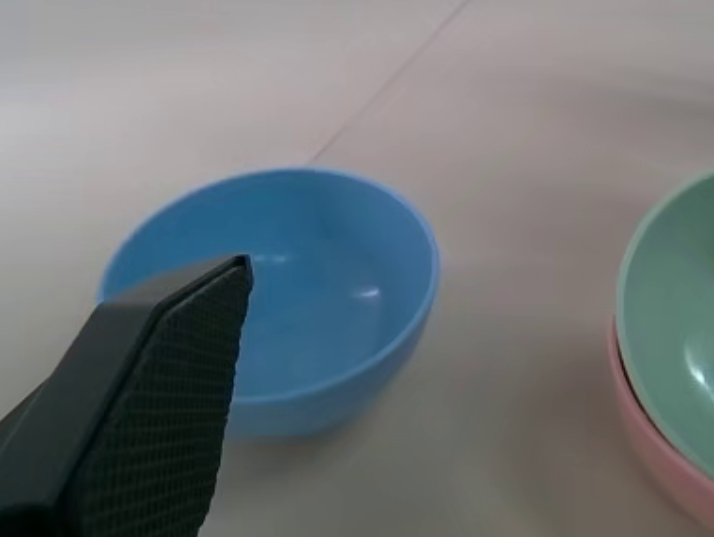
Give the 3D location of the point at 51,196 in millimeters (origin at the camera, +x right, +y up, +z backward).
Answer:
(-175, 42, -446)

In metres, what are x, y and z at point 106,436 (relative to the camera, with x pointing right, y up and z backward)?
(-0.021, -0.014, -0.065)

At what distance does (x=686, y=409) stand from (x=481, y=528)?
0.285 feet

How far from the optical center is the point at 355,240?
343 mm

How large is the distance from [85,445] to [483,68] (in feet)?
1.612

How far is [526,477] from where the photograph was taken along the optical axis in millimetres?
279

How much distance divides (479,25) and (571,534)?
0.420 meters

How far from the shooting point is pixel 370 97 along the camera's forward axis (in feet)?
1.638

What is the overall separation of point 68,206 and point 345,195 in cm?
18.6

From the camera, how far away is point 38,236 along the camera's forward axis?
42.0 cm

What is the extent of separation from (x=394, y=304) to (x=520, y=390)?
6.5 cm

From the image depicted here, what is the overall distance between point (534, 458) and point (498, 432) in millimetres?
18

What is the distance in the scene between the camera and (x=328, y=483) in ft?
0.946

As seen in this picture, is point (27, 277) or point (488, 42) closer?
point (27, 277)

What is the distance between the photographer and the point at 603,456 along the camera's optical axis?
280 mm

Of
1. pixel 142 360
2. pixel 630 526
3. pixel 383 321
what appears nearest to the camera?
pixel 142 360

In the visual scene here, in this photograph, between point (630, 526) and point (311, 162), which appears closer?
point (630, 526)

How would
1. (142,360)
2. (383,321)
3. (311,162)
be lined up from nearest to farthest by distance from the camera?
(142,360) → (383,321) → (311,162)

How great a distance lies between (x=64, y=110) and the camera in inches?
20.56

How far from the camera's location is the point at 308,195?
35.0cm

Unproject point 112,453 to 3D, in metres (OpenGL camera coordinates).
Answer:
(-0.020, -0.015, -0.066)

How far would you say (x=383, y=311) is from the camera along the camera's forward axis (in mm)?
330

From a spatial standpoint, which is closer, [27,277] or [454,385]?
[454,385]
